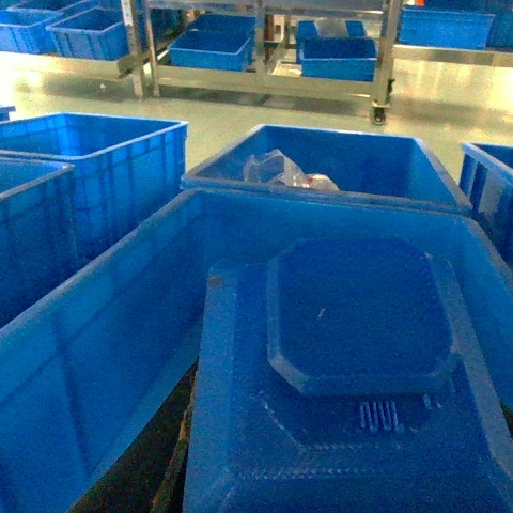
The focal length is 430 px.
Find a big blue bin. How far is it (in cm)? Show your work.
Pixel: (343, 369)
Endpoints: (199, 375), (487, 375)
Size in the image = 487 − 199 = 288 px
Physical size ≈ 4.5 cm
Depth = focal length × physical size / size in the image = 430 × 4.5 / 288 = 6.7 cm
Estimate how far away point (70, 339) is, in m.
0.28
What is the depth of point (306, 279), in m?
0.07
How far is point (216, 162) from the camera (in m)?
0.62
